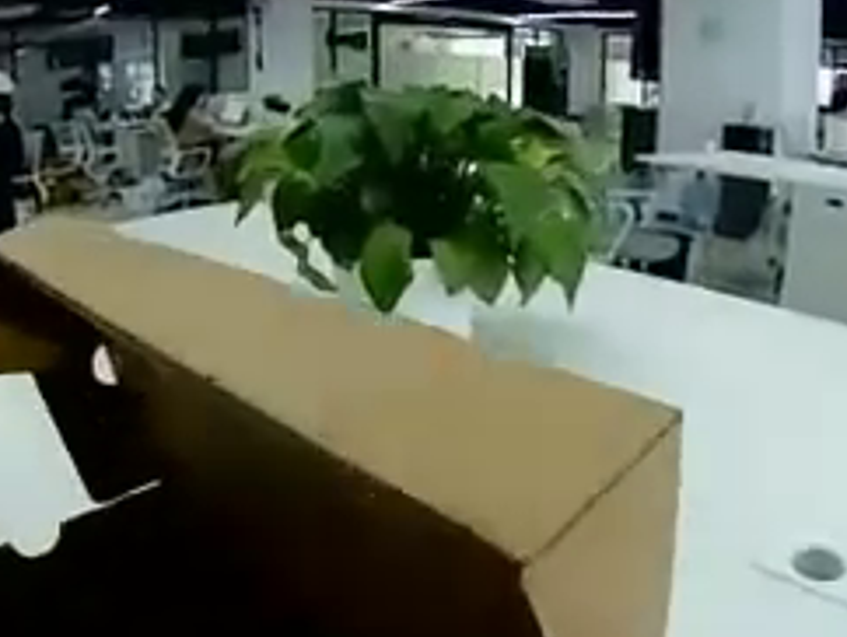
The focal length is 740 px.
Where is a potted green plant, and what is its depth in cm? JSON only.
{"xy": [386, 180], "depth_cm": 63.4}
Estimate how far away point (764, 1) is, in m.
4.45
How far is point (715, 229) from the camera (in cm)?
430.1
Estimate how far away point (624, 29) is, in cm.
542.8
